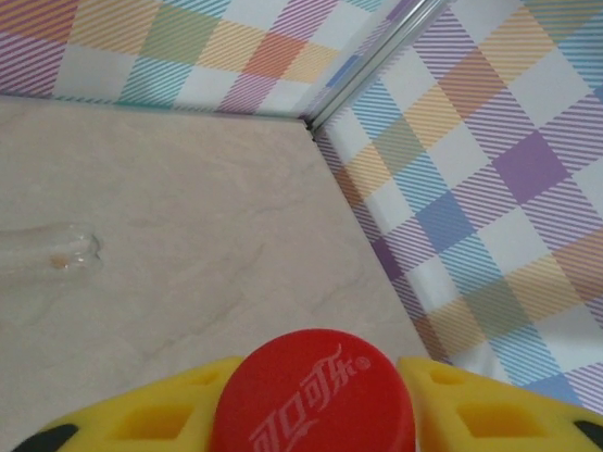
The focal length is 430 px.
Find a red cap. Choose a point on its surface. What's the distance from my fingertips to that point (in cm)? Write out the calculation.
Where the fingertips would meet: at (323, 379), depth ≈ 9.3 cm
Red cap: at (315, 405), depth ≈ 7.0 cm
Forward = object depth - fingertip depth = 7.0 - 9.3 = -2.3 cm
Right of the fingertips ≈ -0.1 cm
Down from the fingertips ≈ -0.4 cm
Distance = √(forward² + right² + down²) = √((-2.3)² + (-0.1)² + (-0.4)²) = 2.3 cm
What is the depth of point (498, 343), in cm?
74.7
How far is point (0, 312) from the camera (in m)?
0.394
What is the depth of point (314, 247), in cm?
71.3
